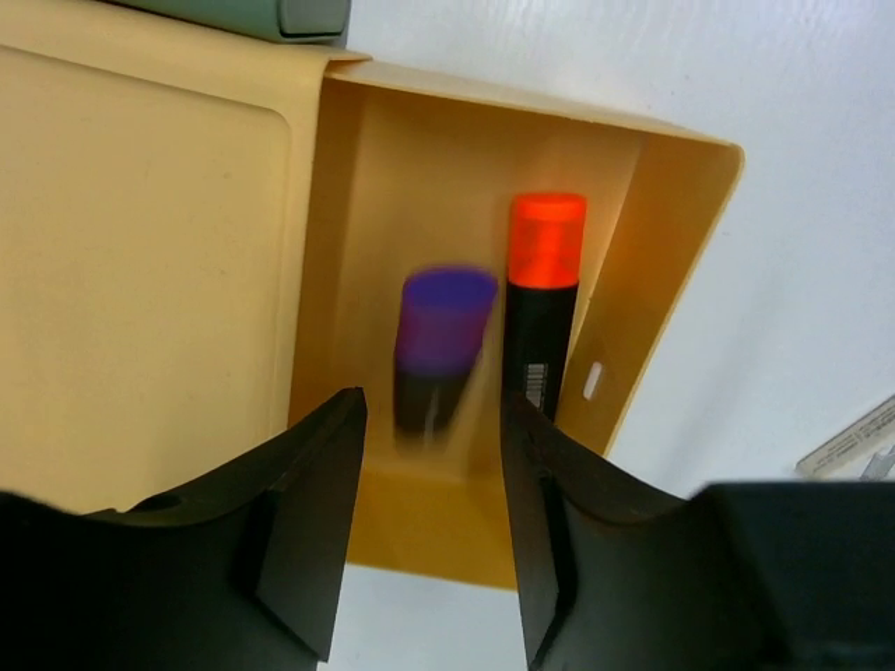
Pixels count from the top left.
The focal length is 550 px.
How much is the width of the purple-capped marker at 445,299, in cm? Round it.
A grasp on the purple-capped marker at 445,299 requires a jaw opening of about 3 cm.
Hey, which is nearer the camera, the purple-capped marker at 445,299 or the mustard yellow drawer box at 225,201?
When the purple-capped marker at 445,299 and the mustard yellow drawer box at 225,201 are compared by distance to the camera, the closer is the mustard yellow drawer box.
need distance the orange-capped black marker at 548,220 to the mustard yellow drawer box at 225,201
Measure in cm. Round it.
distance from the orange-capped black marker at 548,220 to the mustard yellow drawer box at 225,201 is roughly 11 cm
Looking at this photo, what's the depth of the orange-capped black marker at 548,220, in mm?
The depth of the orange-capped black marker at 548,220 is 192 mm.
